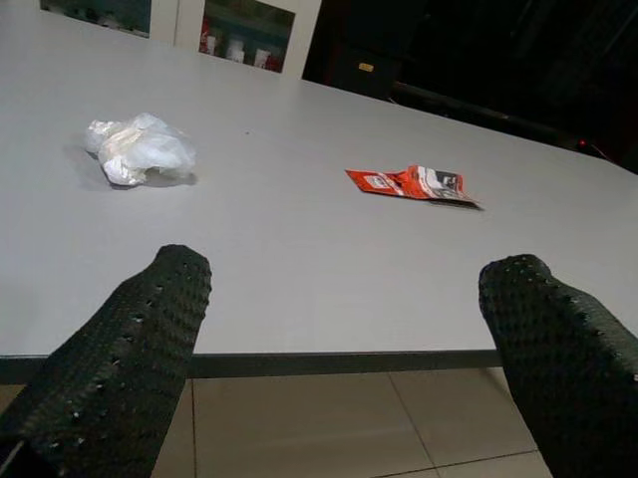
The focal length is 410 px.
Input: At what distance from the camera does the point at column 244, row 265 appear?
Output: 23.5 centimetres
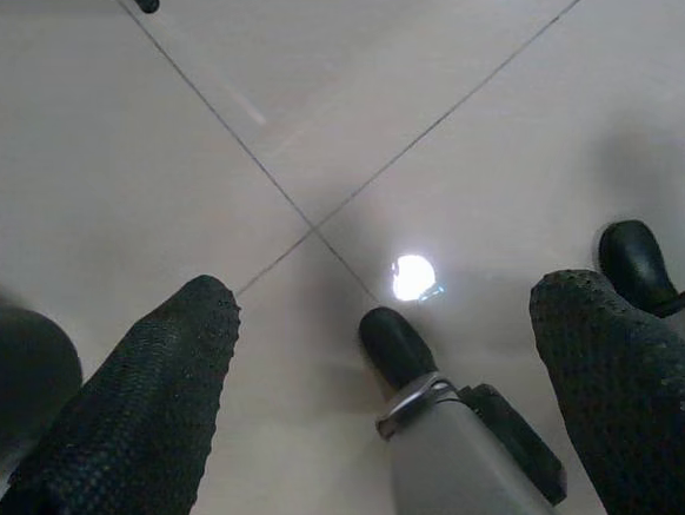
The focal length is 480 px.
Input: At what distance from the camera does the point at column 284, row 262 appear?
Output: 61.9 centimetres
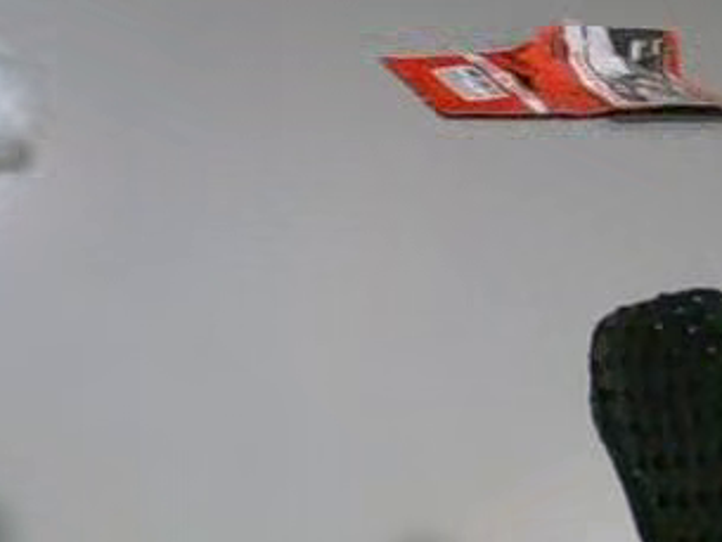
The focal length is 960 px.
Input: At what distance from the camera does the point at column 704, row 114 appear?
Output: 41.4 centimetres
